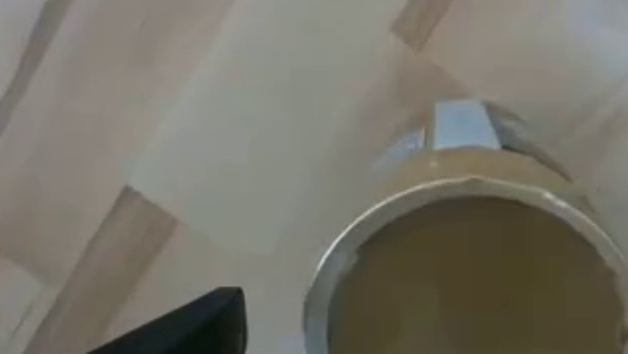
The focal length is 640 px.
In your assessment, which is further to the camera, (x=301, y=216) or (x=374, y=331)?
(x=301, y=216)

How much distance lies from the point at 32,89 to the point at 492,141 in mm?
168

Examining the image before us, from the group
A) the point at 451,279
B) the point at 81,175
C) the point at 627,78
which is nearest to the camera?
the point at 451,279

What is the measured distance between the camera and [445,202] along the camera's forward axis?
0.333ft

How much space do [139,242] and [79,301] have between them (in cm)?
3.6

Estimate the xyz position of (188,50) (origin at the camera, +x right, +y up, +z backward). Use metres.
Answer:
(-0.039, 0.041, -0.218)

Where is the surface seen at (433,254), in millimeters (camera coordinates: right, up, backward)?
(20, -13, -105)

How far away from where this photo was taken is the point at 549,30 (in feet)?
0.630

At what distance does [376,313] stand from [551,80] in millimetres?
121

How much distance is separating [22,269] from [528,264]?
0.684 ft

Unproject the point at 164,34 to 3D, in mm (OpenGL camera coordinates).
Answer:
(-47, 46, -219)

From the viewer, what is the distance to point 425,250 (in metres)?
0.105

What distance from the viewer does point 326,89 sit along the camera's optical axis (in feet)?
0.695

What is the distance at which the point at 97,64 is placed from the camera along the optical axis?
8.91 inches

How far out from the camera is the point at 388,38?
203mm

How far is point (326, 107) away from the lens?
0.213 m

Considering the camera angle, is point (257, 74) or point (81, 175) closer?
point (257, 74)

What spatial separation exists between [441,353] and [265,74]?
129mm

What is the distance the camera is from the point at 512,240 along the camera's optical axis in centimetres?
10.1

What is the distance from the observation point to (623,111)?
19.3 cm

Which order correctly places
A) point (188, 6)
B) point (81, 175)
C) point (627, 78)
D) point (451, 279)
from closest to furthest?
point (451, 279) < point (627, 78) < point (188, 6) < point (81, 175)

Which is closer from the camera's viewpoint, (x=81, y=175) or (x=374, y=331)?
(x=374, y=331)
